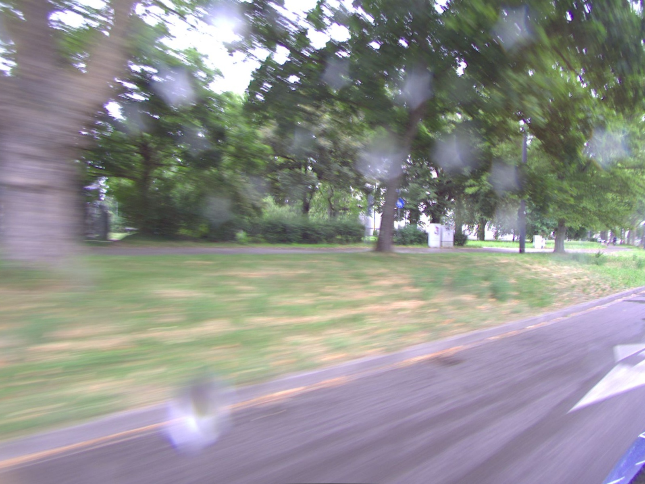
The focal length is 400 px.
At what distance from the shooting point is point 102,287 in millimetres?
5626

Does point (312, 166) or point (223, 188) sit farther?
point (312, 166)

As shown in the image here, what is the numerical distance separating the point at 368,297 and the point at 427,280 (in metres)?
2.21

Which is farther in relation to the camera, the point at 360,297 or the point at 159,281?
the point at 360,297

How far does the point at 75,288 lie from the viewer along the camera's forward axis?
5447 millimetres

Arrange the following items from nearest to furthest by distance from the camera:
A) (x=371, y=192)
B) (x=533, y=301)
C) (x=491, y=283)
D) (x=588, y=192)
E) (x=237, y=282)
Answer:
(x=237, y=282)
(x=533, y=301)
(x=491, y=283)
(x=588, y=192)
(x=371, y=192)

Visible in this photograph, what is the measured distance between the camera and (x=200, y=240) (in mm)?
17912

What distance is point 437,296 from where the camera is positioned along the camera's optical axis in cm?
805

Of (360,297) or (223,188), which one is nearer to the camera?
(360,297)

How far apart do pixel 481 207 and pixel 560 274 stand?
15247 mm

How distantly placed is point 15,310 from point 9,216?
1.38m

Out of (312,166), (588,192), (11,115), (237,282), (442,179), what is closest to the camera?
(11,115)

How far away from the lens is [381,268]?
983cm

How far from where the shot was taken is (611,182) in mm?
17783

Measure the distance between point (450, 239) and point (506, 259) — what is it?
437 inches

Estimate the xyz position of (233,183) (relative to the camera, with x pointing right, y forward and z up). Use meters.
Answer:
(-4.53, 20.44, 2.85)

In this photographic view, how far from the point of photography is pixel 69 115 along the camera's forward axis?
5.28 m

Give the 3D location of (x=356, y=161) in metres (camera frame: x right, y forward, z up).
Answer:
(1.99, 23.30, 4.50)

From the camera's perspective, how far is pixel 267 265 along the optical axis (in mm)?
8921

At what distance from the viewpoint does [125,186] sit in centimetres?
1754

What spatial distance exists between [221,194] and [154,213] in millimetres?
3495

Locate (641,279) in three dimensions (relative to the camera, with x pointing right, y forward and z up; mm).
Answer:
(10937, 13481, -1242)

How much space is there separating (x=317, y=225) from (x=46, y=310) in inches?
620
